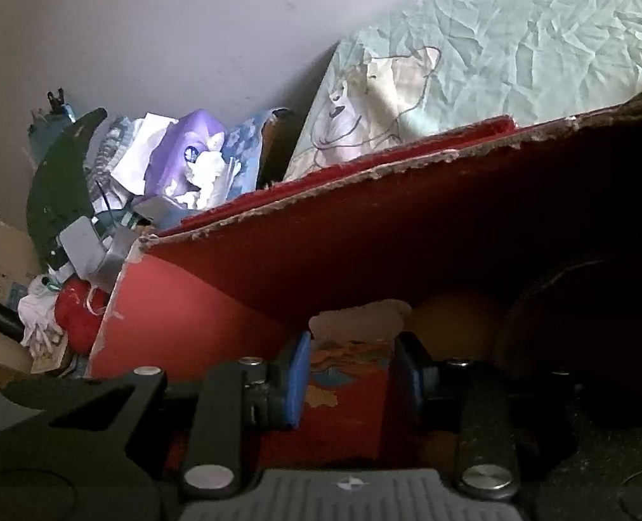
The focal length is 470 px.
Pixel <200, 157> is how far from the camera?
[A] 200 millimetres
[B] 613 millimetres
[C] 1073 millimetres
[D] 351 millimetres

[B]

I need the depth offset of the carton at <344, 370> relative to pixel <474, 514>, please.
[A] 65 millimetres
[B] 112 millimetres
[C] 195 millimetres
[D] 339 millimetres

[C]

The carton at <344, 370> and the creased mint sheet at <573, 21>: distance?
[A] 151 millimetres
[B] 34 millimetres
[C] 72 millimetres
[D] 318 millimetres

[D]

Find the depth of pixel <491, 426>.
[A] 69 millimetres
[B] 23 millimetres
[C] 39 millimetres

[A]

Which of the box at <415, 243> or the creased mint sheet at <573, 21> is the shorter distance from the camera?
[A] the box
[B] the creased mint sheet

[A]

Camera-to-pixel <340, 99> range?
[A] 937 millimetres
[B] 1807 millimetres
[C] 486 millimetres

[C]

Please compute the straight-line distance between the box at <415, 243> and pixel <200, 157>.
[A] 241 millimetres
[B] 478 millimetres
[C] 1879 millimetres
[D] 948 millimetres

[B]

